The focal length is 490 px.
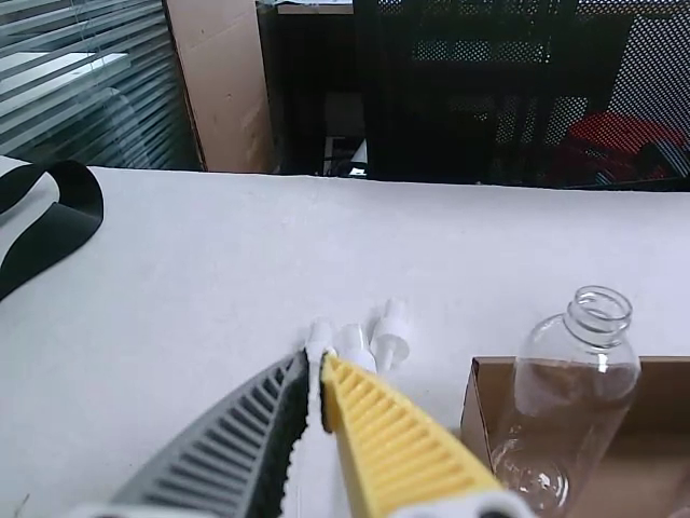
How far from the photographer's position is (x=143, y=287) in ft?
1.246

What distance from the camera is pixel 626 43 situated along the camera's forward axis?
605 mm

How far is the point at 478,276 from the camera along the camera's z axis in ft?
1.226

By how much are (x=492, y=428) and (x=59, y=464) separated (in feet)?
0.746

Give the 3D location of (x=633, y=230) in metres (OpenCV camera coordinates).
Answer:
(0.235, -0.026, 0.399)

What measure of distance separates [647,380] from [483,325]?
111 mm

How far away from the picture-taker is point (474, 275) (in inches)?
14.77

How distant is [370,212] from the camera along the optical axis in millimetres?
458

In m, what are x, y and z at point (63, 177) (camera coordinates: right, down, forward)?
(-0.280, -0.083, 0.484)

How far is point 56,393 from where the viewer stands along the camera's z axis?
0.985 feet

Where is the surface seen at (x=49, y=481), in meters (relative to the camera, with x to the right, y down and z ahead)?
(-0.155, 0.115, 0.254)

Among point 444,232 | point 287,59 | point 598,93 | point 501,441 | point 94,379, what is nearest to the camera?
point 501,441

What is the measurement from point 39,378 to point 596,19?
68.0cm

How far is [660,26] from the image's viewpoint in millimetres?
586

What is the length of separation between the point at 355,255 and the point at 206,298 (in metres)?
0.123

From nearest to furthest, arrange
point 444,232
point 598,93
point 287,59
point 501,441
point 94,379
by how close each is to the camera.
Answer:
point 501,441
point 94,379
point 444,232
point 598,93
point 287,59

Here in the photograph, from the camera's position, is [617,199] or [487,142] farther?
[487,142]

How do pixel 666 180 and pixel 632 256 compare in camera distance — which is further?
pixel 666 180

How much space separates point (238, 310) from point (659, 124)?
0.633 meters

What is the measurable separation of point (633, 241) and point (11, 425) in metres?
0.450

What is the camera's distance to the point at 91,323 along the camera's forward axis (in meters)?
0.350

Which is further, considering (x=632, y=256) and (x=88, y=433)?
(x=632, y=256)

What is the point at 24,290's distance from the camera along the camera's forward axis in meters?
0.384
